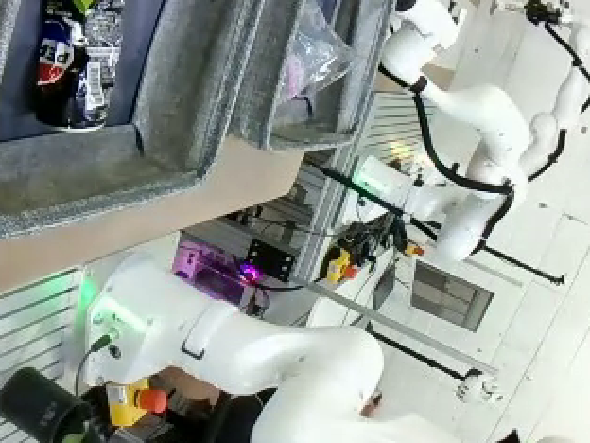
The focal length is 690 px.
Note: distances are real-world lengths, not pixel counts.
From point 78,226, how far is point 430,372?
10.329ft

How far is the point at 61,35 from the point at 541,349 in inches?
127.55

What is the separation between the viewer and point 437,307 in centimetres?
297.1

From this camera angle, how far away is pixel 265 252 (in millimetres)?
2070

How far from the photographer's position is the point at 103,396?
1.044 metres

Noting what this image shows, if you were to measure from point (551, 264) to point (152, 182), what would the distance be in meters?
2.989

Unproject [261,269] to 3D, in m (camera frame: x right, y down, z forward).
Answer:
(-0.100, 0.146, 2.095)

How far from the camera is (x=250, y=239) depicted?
2.084 m

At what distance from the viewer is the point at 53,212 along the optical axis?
443 millimetres

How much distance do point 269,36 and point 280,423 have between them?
448 mm

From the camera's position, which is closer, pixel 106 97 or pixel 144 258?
pixel 106 97

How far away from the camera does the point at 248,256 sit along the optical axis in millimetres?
2104

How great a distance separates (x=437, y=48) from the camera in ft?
4.905

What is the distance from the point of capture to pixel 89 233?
0.615 meters

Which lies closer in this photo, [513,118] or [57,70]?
[57,70]

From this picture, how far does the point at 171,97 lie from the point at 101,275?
395mm

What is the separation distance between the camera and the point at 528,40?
122.52 inches

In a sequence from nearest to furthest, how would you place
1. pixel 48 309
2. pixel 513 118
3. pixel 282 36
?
pixel 282 36
pixel 48 309
pixel 513 118

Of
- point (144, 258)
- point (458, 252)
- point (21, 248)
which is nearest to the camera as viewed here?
point (21, 248)

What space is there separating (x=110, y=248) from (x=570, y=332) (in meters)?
3.018

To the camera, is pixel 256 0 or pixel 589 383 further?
pixel 589 383

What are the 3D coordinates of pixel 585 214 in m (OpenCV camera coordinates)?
(1.401, -0.051, 3.127)

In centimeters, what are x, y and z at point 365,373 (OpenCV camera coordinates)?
(9.5, 20.0, 89.1)
